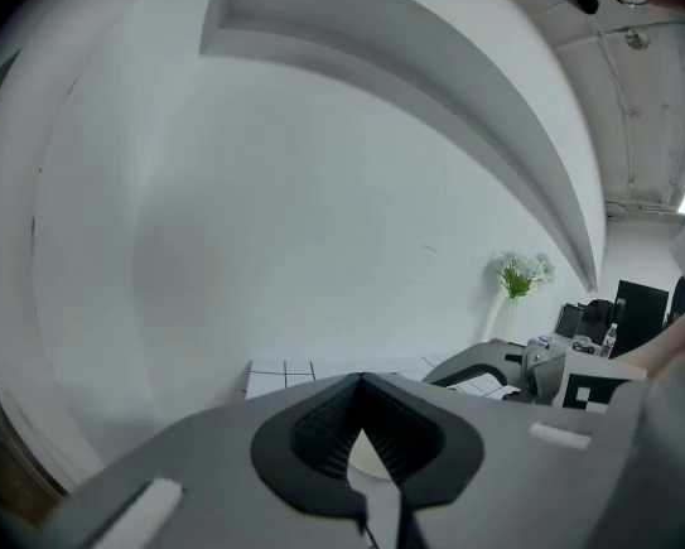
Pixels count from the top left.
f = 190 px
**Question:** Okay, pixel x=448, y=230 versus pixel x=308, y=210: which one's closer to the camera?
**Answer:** pixel x=308, y=210

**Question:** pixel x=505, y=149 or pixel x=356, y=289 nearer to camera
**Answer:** pixel x=356, y=289

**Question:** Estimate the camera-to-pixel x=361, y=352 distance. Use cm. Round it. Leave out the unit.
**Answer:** 40

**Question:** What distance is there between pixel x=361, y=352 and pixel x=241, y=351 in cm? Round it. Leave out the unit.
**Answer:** 25

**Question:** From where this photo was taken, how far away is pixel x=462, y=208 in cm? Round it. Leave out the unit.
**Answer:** 42

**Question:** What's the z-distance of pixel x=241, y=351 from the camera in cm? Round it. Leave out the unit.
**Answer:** 32

